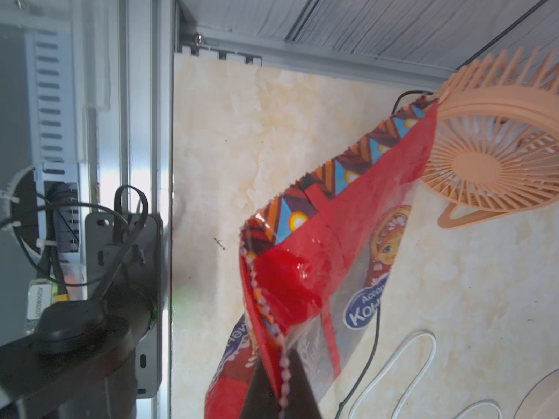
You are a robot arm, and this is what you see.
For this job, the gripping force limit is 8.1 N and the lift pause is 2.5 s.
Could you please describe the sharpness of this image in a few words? Slightly soft and hazy
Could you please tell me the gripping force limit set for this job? The gripping force limit is 8.1 N.
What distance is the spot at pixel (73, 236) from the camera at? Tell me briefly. The depth is 21.9 cm.
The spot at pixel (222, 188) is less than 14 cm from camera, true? No
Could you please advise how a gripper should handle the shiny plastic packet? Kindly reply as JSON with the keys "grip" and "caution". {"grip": "Pinch a fold of the packet gently but firmly", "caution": "Avoid sharp pulls or squeezing that could tear the thin plastic"}
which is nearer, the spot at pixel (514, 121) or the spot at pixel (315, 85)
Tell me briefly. The spot at pixel (514, 121) is nearer the lens.
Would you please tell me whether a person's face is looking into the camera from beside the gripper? No, there isn't one.
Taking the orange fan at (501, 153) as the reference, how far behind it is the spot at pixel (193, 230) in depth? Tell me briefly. by 6.0 cm
